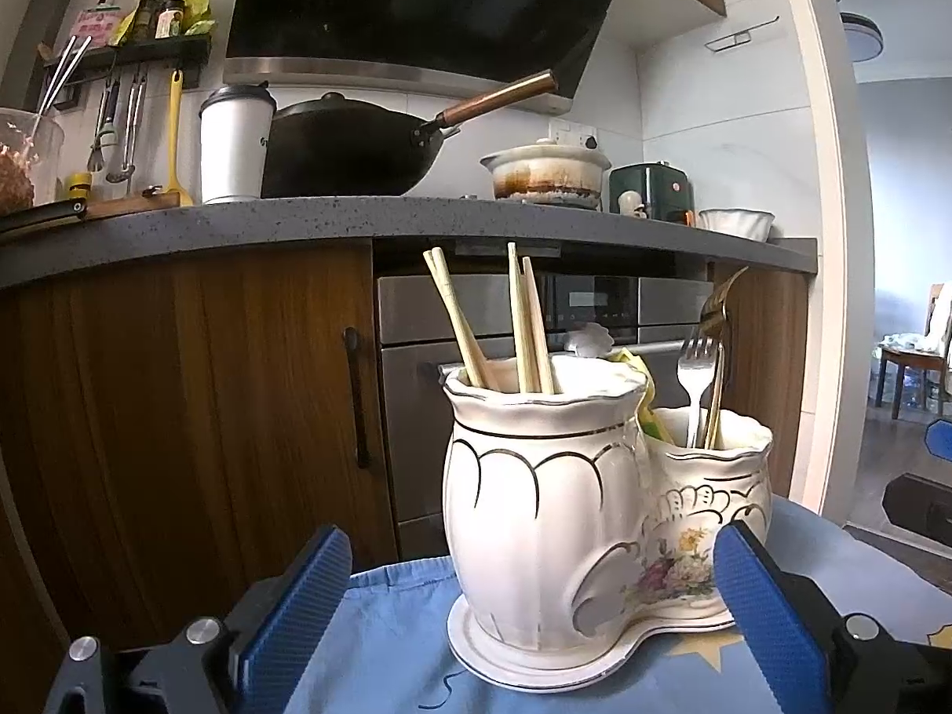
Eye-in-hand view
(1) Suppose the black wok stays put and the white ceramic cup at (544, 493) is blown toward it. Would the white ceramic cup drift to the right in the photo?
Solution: no
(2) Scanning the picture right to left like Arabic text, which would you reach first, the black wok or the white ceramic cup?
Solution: the white ceramic cup
